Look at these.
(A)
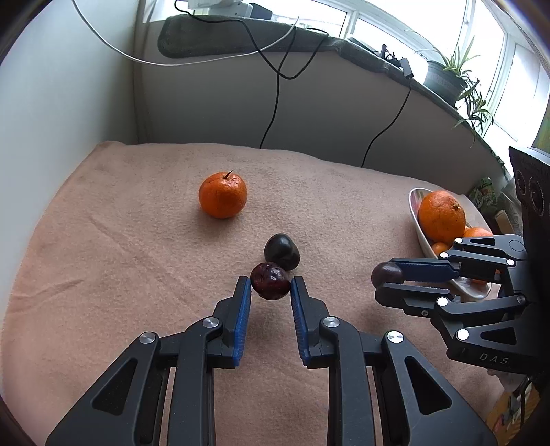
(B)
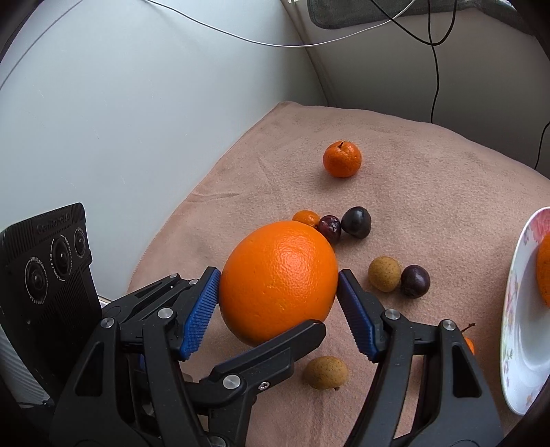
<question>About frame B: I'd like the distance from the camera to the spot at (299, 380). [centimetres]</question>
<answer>12.7 centimeters.</answer>
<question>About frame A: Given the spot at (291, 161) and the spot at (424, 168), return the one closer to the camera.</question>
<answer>The spot at (291, 161).</answer>
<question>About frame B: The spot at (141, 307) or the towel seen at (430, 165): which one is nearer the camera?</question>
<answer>The spot at (141, 307).</answer>
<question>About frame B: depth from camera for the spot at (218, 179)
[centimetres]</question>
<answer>31.1 centimeters.</answer>
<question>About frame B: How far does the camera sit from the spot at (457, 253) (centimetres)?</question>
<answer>12.3 centimeters.</answer>
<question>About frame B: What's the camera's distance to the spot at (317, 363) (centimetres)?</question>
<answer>11.7 centimeters.</answer>
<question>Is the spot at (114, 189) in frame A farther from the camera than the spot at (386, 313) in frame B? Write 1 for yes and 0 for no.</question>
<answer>1</answer>
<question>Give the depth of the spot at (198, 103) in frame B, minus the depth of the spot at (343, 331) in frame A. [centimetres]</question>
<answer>19.4 centimeters.</answer>
